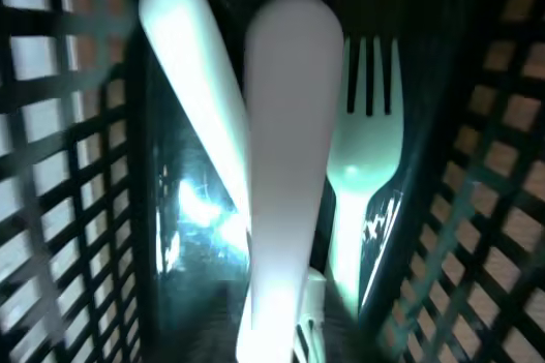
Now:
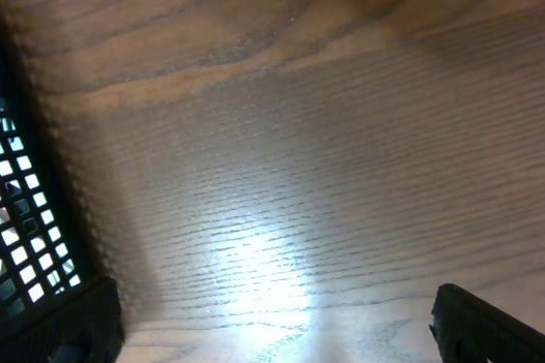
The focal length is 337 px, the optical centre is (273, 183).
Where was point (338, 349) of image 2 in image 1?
out of view
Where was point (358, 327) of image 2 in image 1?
out of view
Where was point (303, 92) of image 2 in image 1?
out of view
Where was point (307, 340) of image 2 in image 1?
out of view
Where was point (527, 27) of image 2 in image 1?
out of view
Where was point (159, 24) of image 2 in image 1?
out of view
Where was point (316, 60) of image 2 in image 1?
out of view
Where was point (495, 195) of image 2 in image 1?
out of view
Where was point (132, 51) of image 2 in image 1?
out of view
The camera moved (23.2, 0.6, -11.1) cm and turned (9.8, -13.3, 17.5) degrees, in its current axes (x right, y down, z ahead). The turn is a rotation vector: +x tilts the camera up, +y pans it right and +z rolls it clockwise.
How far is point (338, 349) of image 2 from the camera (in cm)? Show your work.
Same point in image 1: out of view, so can't triangulate
Depth by eye ≈ 24.7 cm
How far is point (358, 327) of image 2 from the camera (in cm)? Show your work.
Same point in image 1: out of view, so can't triangulate
Depth by eye ≈ 24.0 cm
